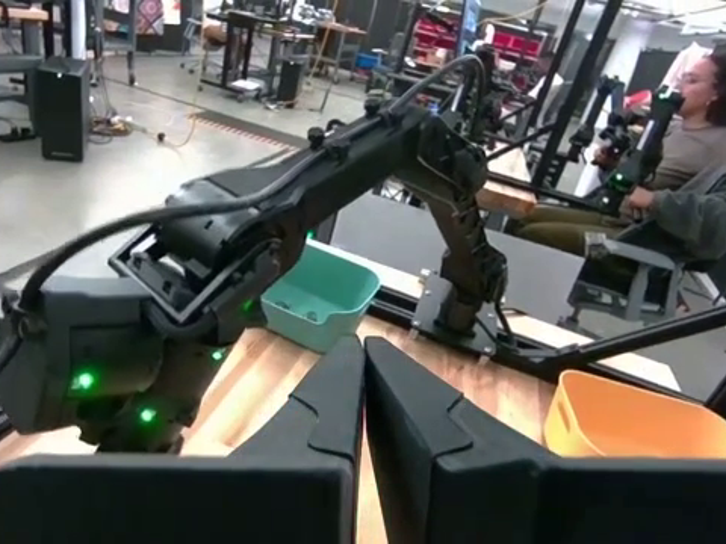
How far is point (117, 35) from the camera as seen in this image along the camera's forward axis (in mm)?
5296

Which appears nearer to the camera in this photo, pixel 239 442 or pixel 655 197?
pixel 239 442

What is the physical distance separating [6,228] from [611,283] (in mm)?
2767

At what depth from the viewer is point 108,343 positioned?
235 mm

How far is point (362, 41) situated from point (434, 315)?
5129mm

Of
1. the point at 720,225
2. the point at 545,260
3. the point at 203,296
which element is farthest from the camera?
the point at 720,225

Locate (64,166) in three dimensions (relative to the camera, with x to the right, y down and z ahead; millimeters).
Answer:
(-1984, -699, 3084)

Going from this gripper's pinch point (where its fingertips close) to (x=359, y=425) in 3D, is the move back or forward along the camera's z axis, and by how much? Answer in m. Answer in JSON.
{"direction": "back", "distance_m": 0.041}

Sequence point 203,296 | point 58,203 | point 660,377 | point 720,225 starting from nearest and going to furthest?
point 203,296
point 660,377
point 720,225
point 58,203

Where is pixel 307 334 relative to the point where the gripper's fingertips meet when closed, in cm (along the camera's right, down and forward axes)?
(-7.4, 6.2, 52.2)

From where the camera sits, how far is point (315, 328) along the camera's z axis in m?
0.619

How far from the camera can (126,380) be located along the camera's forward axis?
0.809ft

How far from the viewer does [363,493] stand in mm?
473

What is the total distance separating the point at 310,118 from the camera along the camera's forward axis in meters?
5.417

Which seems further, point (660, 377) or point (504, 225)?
point (504, 225)

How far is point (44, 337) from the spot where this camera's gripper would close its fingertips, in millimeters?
183

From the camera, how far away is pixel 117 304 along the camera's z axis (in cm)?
24.1

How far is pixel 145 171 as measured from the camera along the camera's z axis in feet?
10.965

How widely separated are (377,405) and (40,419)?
214mm

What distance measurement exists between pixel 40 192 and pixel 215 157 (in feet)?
4.810

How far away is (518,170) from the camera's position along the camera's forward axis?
1.880m

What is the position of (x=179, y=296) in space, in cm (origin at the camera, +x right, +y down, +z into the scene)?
(-9.9, 1.3, 25.7)

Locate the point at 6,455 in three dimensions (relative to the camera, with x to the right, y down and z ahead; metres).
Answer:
(-0.312, 0.161, 0.399)

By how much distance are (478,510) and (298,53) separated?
599.0 centimetres

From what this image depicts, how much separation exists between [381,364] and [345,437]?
2.6cm

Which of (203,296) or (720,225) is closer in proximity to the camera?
(203,296)

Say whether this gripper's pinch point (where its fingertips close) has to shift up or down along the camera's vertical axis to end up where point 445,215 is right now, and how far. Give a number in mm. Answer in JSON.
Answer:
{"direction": "up", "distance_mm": 80}
